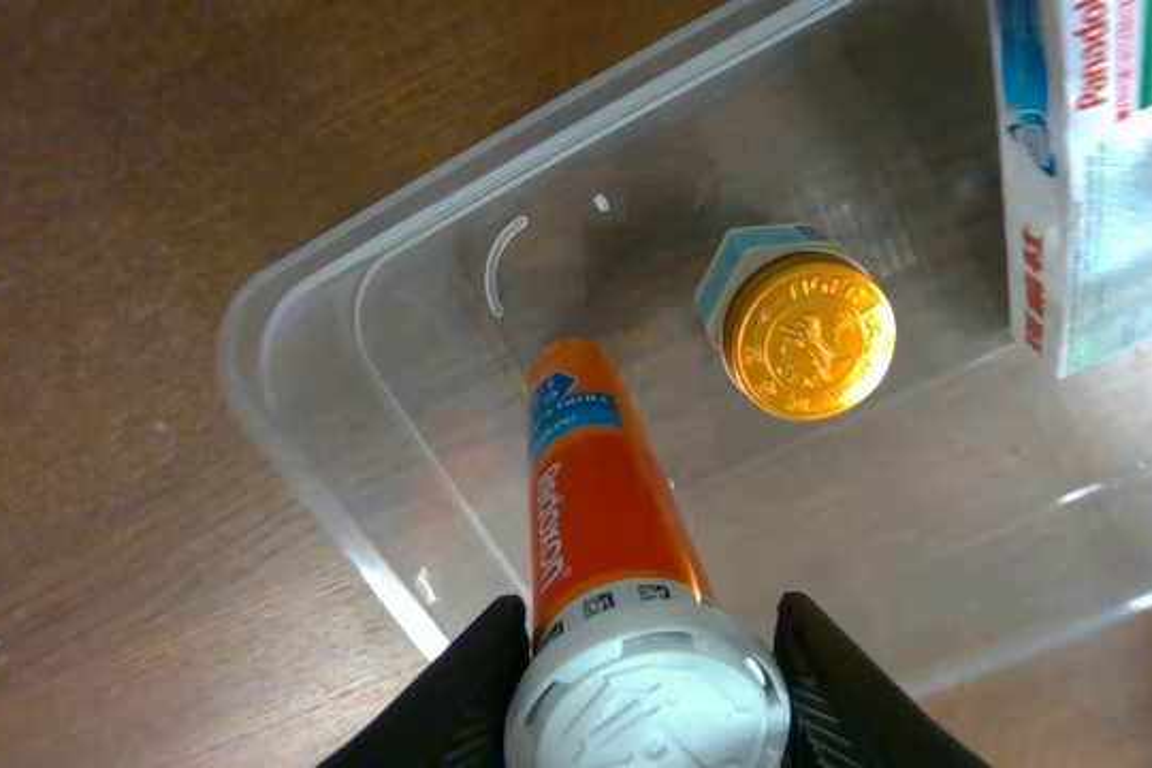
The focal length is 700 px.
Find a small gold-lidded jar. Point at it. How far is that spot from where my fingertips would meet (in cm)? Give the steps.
Where the fingertips would meet: at (653, 630), depth: about 9.5 cm
Small gold-lidded jar: at (801, 316), depth: about 15.6 cm
Ahead = object depth - fingertip depth = 15.6 - 9.5 = 6.1 cm
Right of the fingertips: about 3.3 cm
Down from the fingertips: about -4.9 cm
Total distance = sqrt(ahead^2 + right^2 + down^2) = sqrt(6.1^2 + 3.3^2 + (-4.9)^2) = 8.5 cm
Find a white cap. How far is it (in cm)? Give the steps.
Position in the image: (649, 690)
Opposite edges: (521, 684), (784, 684)
Size in pixels = 784 - 521 = 263 px
True size: about 2.9 cm
Distance from the camera = focal length * true size / size in pixels = 700 * 2.9 / 263 = 7.7 cm
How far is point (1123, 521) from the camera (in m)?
0.249
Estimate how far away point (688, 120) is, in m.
0.196
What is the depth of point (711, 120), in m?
0.196
